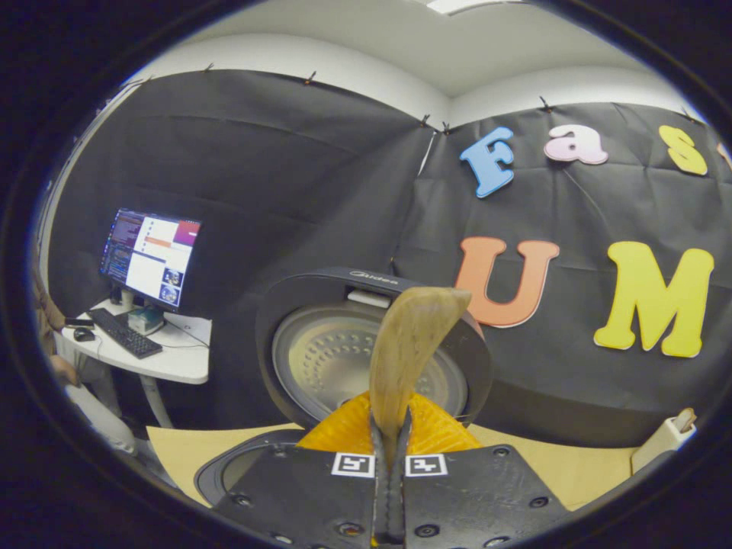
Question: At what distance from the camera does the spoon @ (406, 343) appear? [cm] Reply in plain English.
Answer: Seen from the camera, the spoon @ (406, 343) lies at a depth of 9.3 centimeters.

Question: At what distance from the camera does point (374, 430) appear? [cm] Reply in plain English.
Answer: Seen from the camera, point (374, 430) lies at a depth of 9.0 centimeters.

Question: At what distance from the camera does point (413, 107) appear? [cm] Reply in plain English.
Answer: Seen from the camera, point (413, 107) lies at a depth of 118.1 centimeters.

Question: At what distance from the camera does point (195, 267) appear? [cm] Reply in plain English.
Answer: Seen from the camera, point (195, 267) lies at a depth of 96.0 centimeters.

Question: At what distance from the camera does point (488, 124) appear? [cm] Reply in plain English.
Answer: Seen from the camera, point (488, 124) lies at a depth of 87.7 centimeters.

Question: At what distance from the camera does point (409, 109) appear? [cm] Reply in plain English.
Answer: Seen from the camera, point (409, 109) lies at a depth of 118.9 centimeters.

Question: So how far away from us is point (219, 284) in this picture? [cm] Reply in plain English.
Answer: The range from the camera to point (219, 284) is 100.8 centimeters.

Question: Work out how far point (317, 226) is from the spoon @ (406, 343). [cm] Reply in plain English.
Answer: Straight-line distance, point (317, 226) to the spoon @ (406, 343): 97.9 centimeters.

